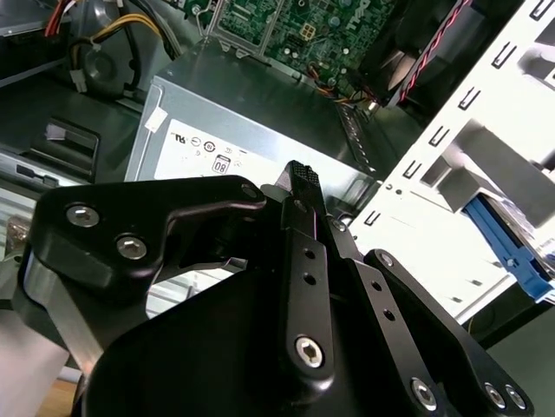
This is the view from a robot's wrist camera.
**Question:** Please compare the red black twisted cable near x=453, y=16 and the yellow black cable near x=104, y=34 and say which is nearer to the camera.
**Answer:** It's the red black twisted cable.

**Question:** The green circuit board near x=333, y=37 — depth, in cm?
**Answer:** The depth is 29 centimetres.

